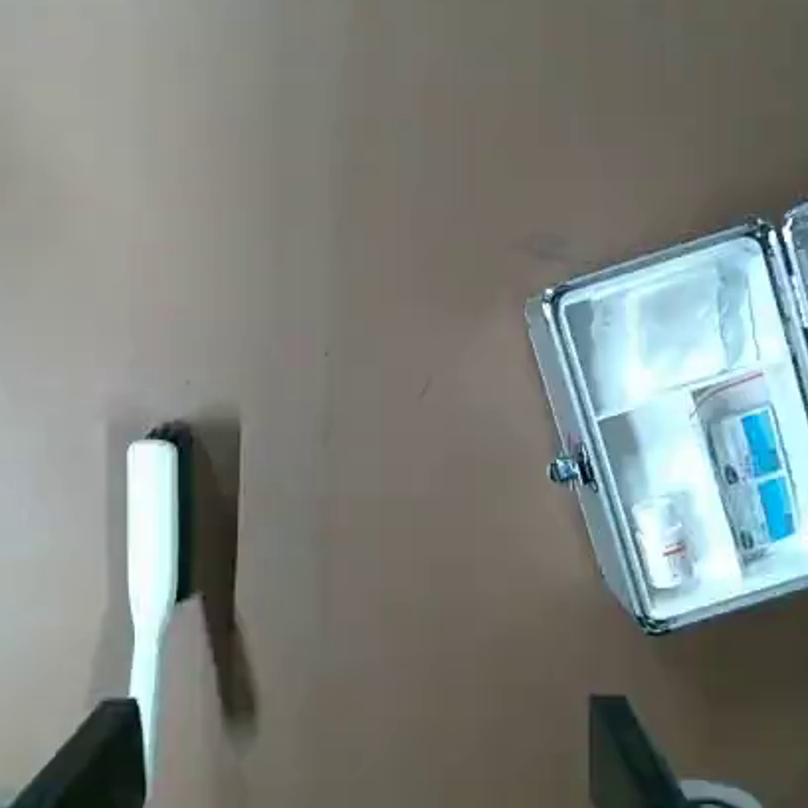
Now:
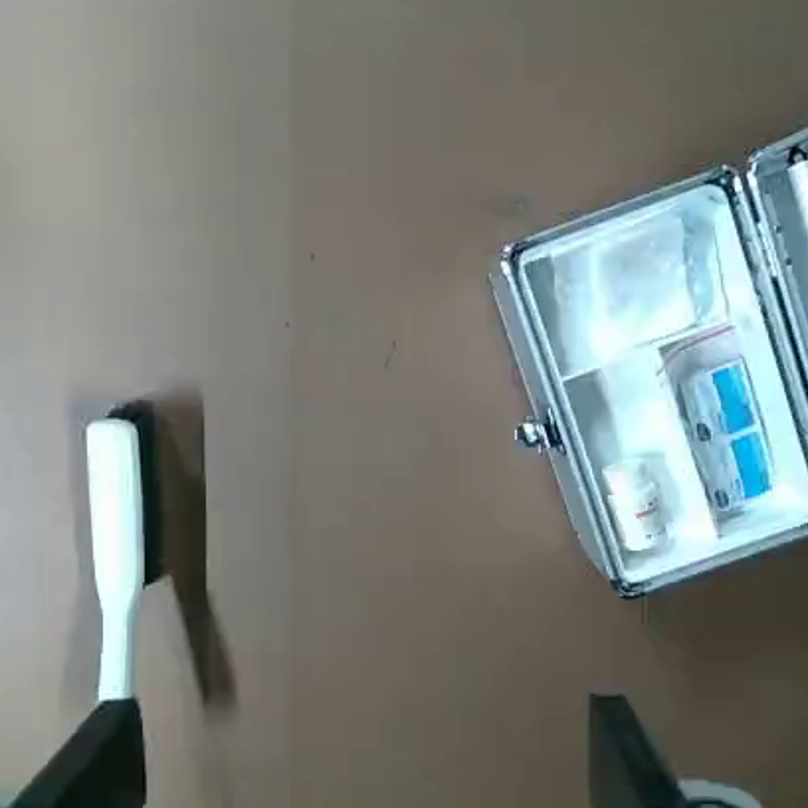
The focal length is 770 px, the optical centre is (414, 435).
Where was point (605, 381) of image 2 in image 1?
[637, 421]
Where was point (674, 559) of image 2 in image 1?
[699, 598]
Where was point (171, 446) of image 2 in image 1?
[207, 467]
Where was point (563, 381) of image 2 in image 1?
[597, 420]
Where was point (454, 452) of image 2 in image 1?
[483, 484]
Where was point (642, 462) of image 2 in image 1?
[670, 502]
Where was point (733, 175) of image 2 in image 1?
[769, 229]
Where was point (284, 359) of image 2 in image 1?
[321, 387]
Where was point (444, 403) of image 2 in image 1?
[476, 435]
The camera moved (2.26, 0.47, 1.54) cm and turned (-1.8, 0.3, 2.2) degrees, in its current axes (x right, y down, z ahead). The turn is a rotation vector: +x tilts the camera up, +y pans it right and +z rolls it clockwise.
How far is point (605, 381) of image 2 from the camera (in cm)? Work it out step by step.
In image 1: (637, 421)
Lens distortion: small
Without the rotation = (637, 421) rotated by (1.8, -0.3, -2.2) degrees = (632, 388)
Disparity in x = 632 - 605 = 27 px
Pixels from centre = 632 - 414 = 218 px
Depth = (focal length * move right - pixels from centre * move ahead) / disparity = (770 * 2.26 - 218 * 1.54) / 27 = (1740.2 - 335.72) / 27 = 1404.48 / 27 = 52.0 cm
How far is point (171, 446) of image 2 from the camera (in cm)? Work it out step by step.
In image 1: (207, 467)
Lens distortion: small
Without the rotation = (207, 467) rotated by (1.8, -0.3, -2.2) degrees = (204, 451)
Disparity in x = 204 - 171 = 33 px
Pixels from centre = 204 - 414 = -210 px
Depth = (focal length * move right - pixels from centre * move ahead) / disparity = (770 * 2.26 - (-210) * 1.54) / 33 = (1740.2 - (-323.4)) / 33 = 2063.6 / 33 = 62.5 cm
